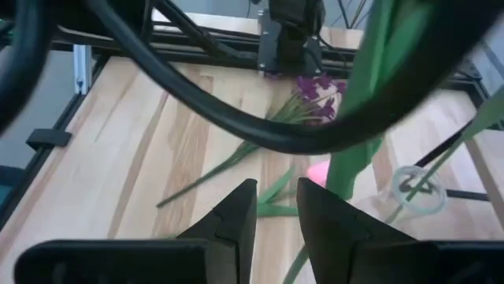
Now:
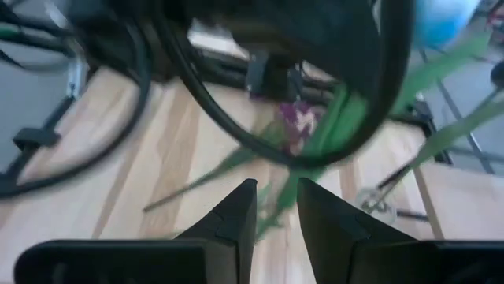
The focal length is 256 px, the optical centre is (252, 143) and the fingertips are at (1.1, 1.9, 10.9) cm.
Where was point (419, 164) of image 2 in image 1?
[472, 135]
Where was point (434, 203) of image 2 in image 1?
[496, 179]
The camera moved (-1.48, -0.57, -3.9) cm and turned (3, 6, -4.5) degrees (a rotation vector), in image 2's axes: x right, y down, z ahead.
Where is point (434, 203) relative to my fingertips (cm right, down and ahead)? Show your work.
Match in image 1: (496, 179)
Lens distortion: small
With the camera's turn undone = (496, 179) rotated by (-3, -6, 4.5) degrees = (448, 206)
Disparity in x = 448 − 434 = 14 px
Pixels from centre = 448 − 252 = 196 px
Depth = (focal length × move right − pixels from centre × move ahead) / disparity = (256 × (-1.48) − 196 × (-3.9)) / 14 = (-378.88 − (-764.4)) / 14 = 385.52 / 14 = 27.5 cm
Right of the camera ≈ 19.8 cm
Down from the camera ≈ 6.6 cm
Offset = (right, down, depth) − fingertips = (19.8, 6.6, 27.5) − (1.1, 1.9, 10.9) = (18.7, 4.7, 16.6) cm
Is that point where the fingertips would close? no
